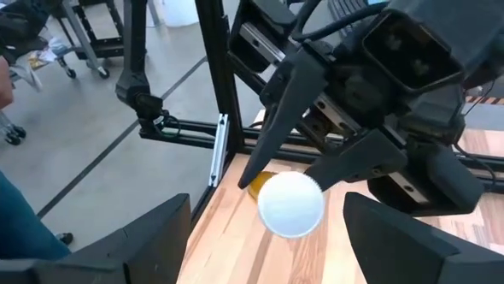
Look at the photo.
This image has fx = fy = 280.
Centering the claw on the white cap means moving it 11 mm right and 2 mm down.
